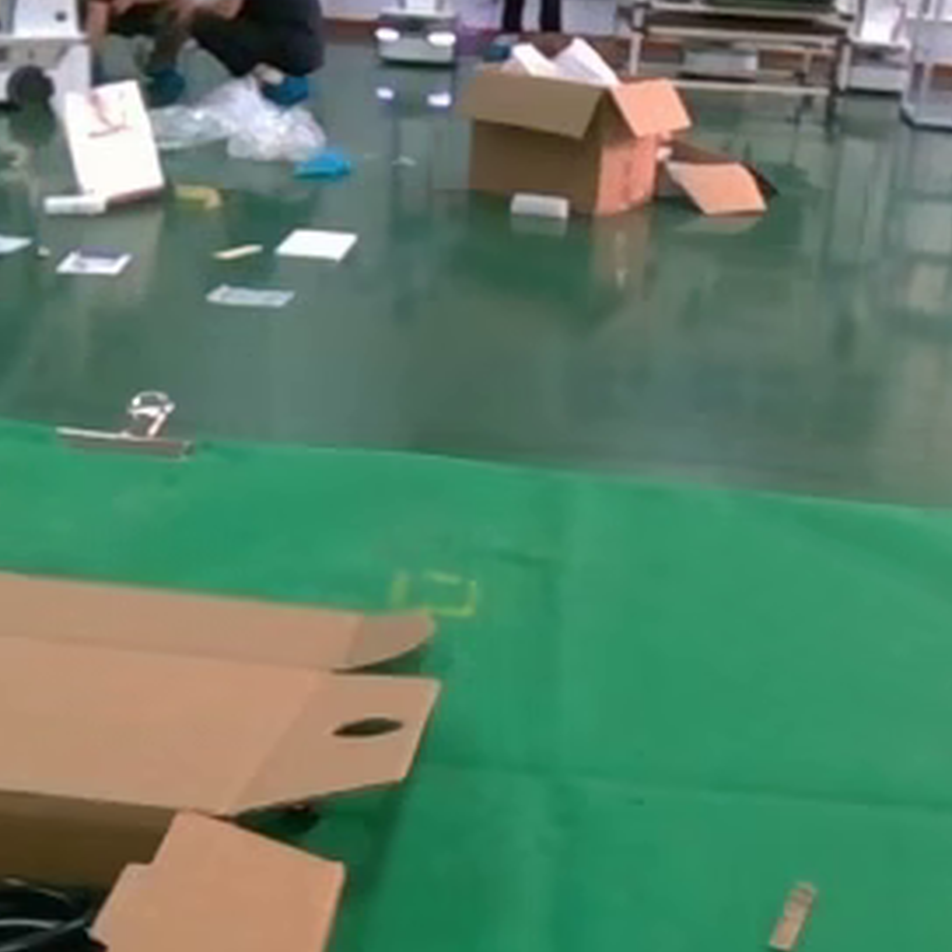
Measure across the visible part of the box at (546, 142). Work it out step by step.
True span ≈ 55.9 cm
Edges: (473, 136), (655, 151)
Apparent span = √((655 − 473)² + (151 − 136)²) = 183 px
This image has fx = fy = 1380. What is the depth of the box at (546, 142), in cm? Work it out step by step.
Depth = focal length × true span / apparent span = 1380 × 55.9 / 183 = 421.5 cm
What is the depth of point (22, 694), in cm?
48.9
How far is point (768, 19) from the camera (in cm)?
523.9
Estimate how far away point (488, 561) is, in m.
0.657
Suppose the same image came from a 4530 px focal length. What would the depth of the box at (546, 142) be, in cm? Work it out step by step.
Depth = focal length × true span / apparent span = 4530 × 55.9 / 183 = 1383.8 cm
